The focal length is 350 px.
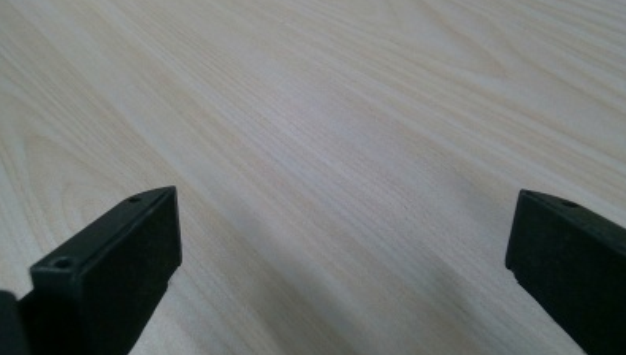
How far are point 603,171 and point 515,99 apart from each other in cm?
4.3

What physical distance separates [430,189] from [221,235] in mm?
82

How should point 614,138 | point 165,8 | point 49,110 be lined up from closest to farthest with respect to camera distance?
point 614,138 < point 49,110 < point 165,8

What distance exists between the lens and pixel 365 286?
0.119 metres

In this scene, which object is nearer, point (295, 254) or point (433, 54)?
point (295, 254)

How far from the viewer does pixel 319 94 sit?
157mm

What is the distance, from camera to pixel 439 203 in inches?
5.14

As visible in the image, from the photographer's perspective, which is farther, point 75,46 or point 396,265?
point 75,46

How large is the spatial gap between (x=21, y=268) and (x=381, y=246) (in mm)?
136

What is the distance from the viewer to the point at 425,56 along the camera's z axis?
163mm

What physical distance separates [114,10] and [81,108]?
71 mm

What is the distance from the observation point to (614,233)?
2.66 inches

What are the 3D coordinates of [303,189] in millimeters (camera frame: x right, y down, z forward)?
(-4, 5, 137)

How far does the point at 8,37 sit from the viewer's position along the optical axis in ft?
0.627

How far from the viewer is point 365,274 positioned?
121mm

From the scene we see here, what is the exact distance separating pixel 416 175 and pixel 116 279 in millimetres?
108

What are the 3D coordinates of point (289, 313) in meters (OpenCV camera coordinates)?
(-0.008, 0.046, 0.117)

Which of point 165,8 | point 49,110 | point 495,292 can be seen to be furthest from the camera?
point 165,8

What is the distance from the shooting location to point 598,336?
0.224 ft

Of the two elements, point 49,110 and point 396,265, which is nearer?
point 396,265

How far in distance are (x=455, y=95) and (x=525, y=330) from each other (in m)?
0.095

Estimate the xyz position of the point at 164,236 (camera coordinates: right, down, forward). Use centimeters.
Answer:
(-3.5, 1.4, 8.0)

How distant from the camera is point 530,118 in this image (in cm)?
14.4
